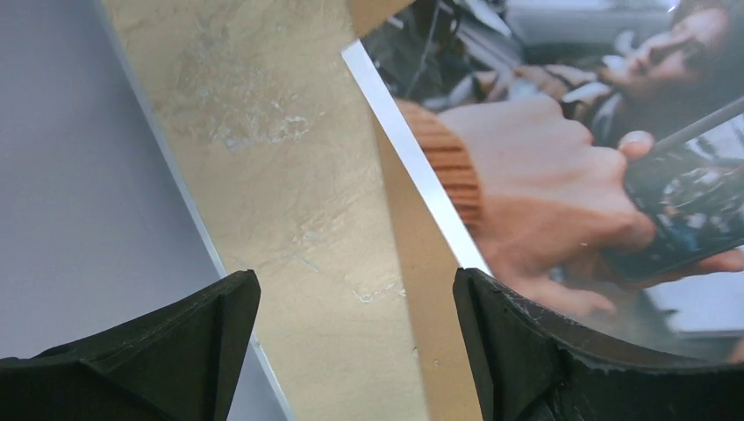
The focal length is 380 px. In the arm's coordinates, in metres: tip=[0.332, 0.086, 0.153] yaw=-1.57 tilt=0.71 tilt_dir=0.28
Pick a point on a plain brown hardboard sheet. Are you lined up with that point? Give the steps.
Plain brown hardboard sheet: at (427, 259)
Spot straight below the gripper: (409, 219)
Gap right in the image ~ 0.015 m
Gap up in the image ~ -0.030 m
Image right, in the arm's axes = (cos(yaw), sin(yaw)) = (cos(-1.57), sin(-1.57)) = (0.001, -1.000)
Image up, in the arm's axes = (-sin(yaw), cos(yaw)) = (1.000, 0.001)
Move = gap right * image right + gap up * image up = 0.015 * (0.001, -1.000) + (-0.030) * (1.000, 0.001) = (-0.030, -0.015) m
Target = tip + move = (0.332, 0.086) + (-0.030, -0.015) = (0.302, 0.071) m
Distance to move = sqrt((-0.030)**2 + (-0.015)**2) = 0.034 m
Lined up (within 0.02 m)? 0.034 >= 0.02, so no
